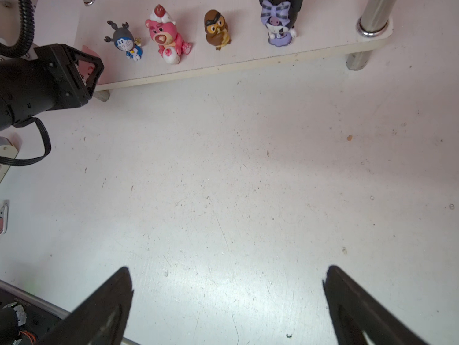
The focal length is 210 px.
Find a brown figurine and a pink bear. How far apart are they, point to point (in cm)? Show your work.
Brown figurine: at (215, 24), depth: about 25.9 cm
Pink bear: at (164, 34), depth: about 27.5 cm
Offset across the image: about 6.9 cm
Depth offset = 27.5 - 25.9 = 1.6 cm
Total distance = sqrt(offset across the image^2 + depth offset^2) = sqrt(6.9^2 + 1.6^2) = 7.1 cm
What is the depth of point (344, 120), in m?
0.290
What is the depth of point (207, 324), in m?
0.294
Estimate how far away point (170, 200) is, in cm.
34.7
